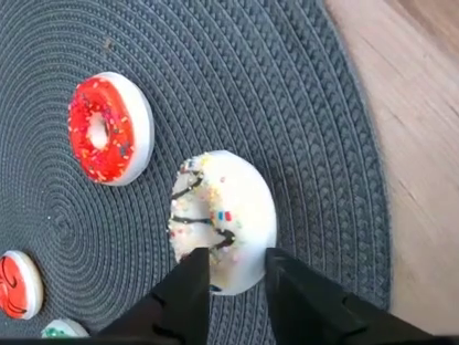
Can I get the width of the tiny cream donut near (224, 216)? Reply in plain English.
It measures about 38 mm.

